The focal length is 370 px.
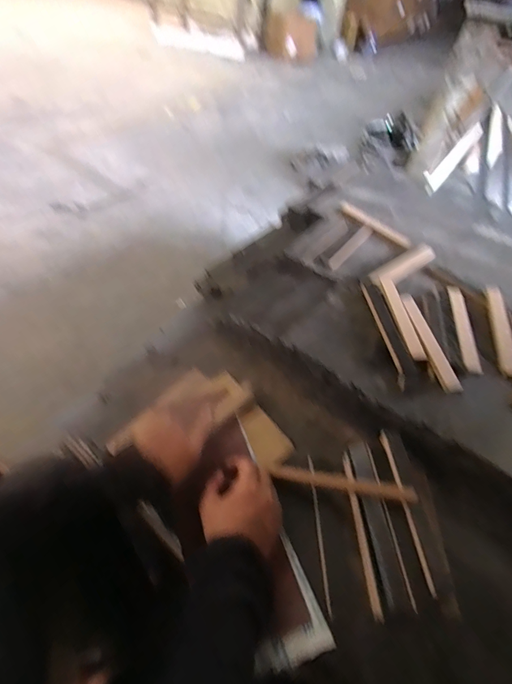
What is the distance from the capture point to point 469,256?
2.400ft

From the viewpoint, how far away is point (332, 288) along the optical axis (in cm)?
63.6

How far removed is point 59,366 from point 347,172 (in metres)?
1.09

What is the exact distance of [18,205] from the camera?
1.86m

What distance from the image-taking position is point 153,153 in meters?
2.42

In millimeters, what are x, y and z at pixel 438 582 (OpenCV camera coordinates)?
(192, 253, 382)

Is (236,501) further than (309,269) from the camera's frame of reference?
No

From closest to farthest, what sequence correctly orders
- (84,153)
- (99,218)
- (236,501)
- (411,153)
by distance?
(236,501) → (411,153) → (99,218) → (84,153)

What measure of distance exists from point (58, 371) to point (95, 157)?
5.900ft

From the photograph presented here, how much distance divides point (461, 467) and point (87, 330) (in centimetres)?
117.6

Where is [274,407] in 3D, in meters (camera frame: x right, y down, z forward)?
(0.028, 0.100, 0.553)

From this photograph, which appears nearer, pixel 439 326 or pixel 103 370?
pixel 439 326

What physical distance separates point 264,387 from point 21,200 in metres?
1.95

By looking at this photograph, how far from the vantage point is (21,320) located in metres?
1.26

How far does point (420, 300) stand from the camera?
0.61 m

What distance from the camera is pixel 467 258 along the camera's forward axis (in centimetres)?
72.9

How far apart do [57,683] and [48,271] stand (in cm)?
162.0

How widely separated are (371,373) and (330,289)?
0.19m

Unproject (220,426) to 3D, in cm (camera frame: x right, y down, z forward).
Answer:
(-4.9, 11.7, 50.8)

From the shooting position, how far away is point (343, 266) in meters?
0.67

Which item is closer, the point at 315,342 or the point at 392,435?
the point at 392,435

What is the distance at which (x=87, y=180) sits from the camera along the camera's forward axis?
1.86 m

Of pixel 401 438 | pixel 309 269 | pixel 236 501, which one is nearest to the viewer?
pixel 236 501
